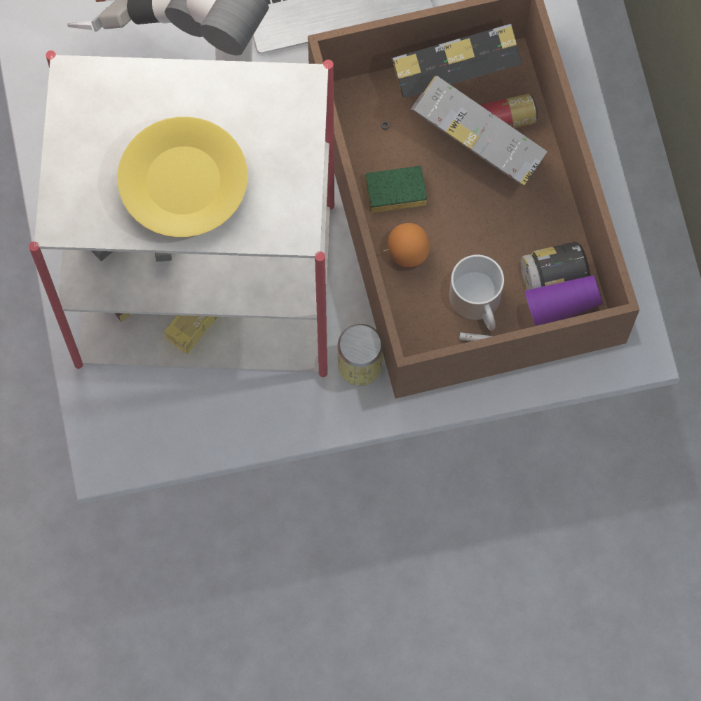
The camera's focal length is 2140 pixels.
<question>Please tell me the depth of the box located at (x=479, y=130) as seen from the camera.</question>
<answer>It's about 3.49 m away.</answer>
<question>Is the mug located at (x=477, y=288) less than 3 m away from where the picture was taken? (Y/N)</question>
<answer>N</answer>
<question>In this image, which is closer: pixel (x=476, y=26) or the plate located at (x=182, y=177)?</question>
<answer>The plate located at (x=182, y=177) sits closer.</answer>
